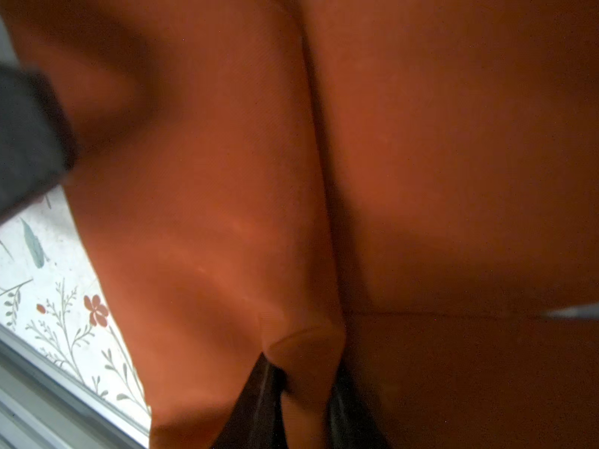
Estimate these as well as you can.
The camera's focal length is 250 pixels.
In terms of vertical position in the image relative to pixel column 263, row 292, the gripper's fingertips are further down.
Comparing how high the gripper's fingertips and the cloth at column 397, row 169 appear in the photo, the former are lower.
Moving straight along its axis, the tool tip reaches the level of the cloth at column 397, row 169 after 1.2 cm.
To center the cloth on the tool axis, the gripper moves 2.7 cm to the right and 6.7 cm up.
